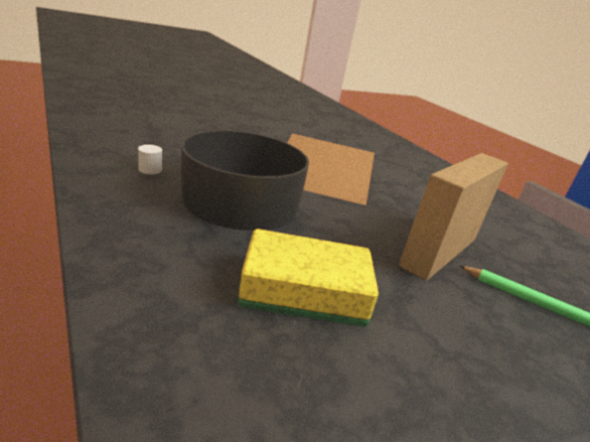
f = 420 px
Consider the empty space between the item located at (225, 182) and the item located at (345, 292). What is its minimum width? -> 45 mm
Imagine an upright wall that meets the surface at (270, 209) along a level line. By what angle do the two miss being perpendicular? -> 86 degrees
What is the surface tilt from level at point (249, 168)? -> 85 degrees
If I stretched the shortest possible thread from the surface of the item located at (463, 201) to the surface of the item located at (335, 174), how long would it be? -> 88 mm
